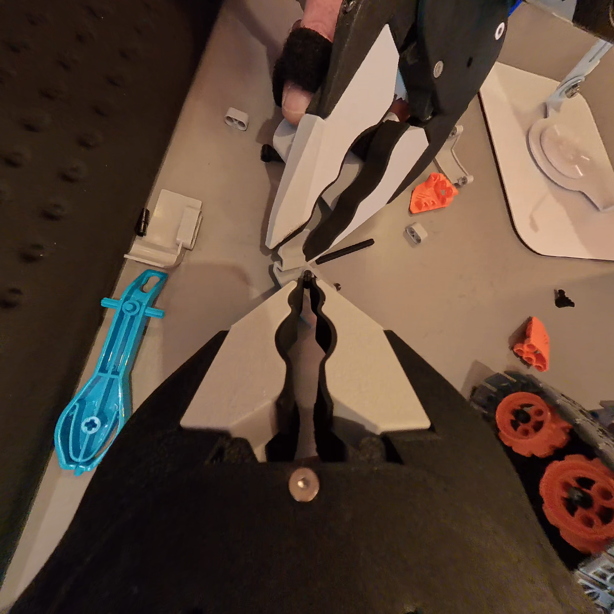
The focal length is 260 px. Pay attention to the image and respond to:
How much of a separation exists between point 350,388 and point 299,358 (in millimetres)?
84

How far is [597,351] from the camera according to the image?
0.219 m

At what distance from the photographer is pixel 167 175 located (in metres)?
0.161

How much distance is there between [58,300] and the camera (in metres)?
0.115

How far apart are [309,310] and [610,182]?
370 millimetres

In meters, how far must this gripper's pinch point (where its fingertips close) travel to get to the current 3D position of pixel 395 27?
0.114

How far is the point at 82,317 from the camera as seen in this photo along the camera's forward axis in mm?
121

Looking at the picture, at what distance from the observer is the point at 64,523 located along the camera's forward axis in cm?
11.2

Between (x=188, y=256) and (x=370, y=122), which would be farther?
(x=188, y=256)

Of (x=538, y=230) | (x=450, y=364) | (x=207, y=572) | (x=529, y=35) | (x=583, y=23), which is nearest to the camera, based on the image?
(x=207, y=572)

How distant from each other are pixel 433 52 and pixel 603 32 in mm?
59

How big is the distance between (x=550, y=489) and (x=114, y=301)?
0.760 feet

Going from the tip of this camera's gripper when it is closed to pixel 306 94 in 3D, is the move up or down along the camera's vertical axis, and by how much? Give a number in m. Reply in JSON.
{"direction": "up", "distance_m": 0.089}

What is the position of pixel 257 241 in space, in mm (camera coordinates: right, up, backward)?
(-32, 42, -166)

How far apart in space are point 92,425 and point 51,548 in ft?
0.164

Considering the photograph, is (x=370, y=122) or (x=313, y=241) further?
(x=313, y=241)

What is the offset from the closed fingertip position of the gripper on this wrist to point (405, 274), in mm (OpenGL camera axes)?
(72, 9, -37)

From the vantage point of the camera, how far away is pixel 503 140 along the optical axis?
251 mm

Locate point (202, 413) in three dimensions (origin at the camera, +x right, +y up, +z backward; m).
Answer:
(-0.027, -0.027, -0.066)

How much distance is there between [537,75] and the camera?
29.6 cm

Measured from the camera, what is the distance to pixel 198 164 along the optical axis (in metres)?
0.168

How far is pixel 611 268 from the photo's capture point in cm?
25.2

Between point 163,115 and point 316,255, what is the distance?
126 mm

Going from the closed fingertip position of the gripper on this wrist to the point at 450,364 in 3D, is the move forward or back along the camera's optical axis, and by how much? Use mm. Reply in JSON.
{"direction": "forward", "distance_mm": 28}

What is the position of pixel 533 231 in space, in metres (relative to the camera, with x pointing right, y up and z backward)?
(0.203, 0.068, -0.231)

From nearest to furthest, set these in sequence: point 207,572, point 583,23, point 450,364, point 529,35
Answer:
point 207,572 < point 583,23 < point 450,364 < point 529,35

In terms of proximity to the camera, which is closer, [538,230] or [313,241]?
[313,241]
